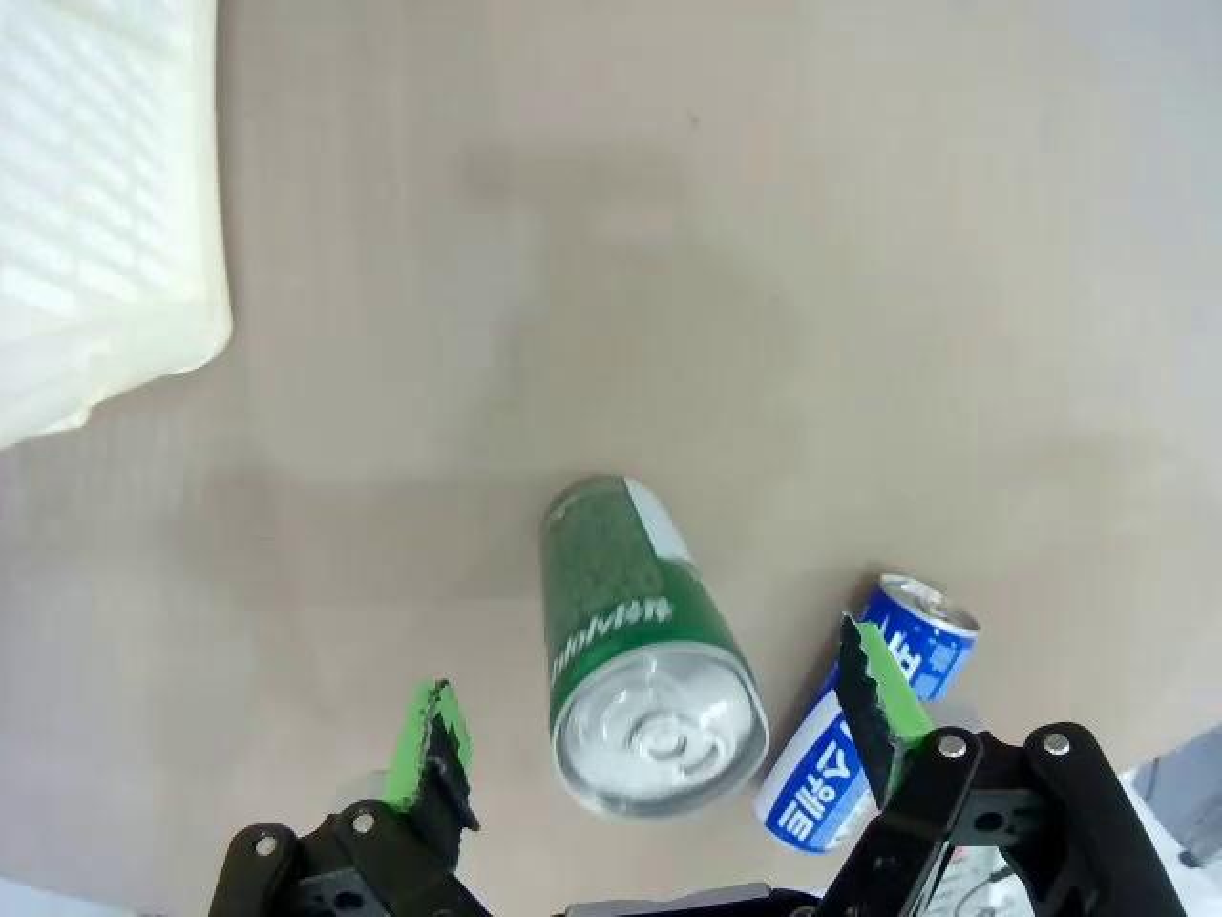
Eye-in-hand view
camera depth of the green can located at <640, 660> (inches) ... 5.7
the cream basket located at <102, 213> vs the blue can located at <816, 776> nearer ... cream basket
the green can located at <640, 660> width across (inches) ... 1.7
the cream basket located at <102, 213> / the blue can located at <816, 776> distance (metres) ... 0.340
